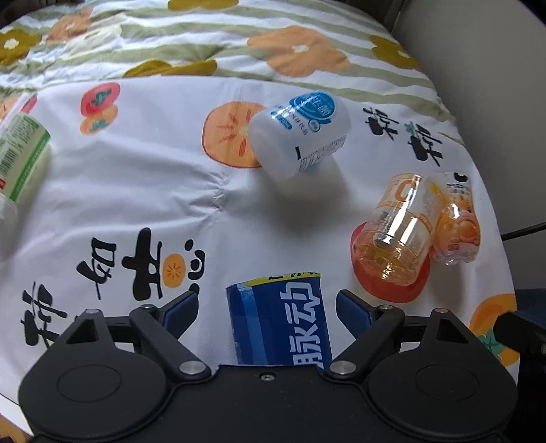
Seen from the camera, point (256, 175) lies at a depth of 22.3 cm.
In terms of distance to the camera, between point (288, 161) and point (220, 93) the larger belongs to point (220, 93).
From the camera's viewpoint, the closer of point (217, 85) and point (386, 97) is point (217, 85).
By my estimate, point (317, 249) is 21.4 cm from the camera.
Point (326, 51) appears at a camera distance of 57.3 cm.
A string stretched from point (386, 97) to point (256, 175) would measure 51.3 cm.
